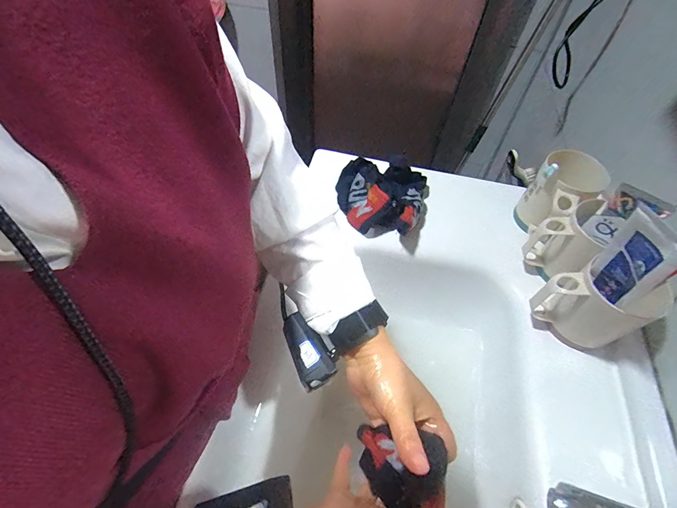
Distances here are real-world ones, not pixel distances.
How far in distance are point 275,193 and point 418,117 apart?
106.6cm

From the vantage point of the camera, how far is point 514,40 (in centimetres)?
84.3

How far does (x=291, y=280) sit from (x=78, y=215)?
206 millimetres

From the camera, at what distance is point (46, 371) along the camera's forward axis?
0.138 metres

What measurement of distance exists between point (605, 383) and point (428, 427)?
25.7 cm

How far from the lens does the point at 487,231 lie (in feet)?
1.867

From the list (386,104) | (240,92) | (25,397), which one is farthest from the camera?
(386,104)

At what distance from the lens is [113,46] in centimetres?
16.8

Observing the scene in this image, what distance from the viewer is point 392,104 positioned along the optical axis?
124.8 cm

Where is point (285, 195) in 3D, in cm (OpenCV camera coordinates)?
(-4.7, -5.1, 29.8)

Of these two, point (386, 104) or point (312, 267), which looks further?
point (386, 104)

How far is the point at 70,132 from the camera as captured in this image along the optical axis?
148mm

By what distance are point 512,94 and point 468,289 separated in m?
0.742

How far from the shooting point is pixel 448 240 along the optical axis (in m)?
0.625

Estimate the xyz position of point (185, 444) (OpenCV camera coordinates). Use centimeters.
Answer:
(-13.4, 16.6, 29.8)

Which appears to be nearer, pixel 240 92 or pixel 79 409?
pixel 79 409

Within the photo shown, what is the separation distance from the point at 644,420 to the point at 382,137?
117.0 centimetres

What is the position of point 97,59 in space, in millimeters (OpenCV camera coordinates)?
(-114, -92, 161)

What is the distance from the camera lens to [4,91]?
0.128m

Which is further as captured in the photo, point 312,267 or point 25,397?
point 312,267

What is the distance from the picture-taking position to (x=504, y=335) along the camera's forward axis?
18.54 inches

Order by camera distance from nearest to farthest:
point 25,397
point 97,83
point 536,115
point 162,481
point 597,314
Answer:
point 25,397, point 97,83, point 162,481, point 597,314, point 536,115

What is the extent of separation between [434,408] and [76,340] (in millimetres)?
265
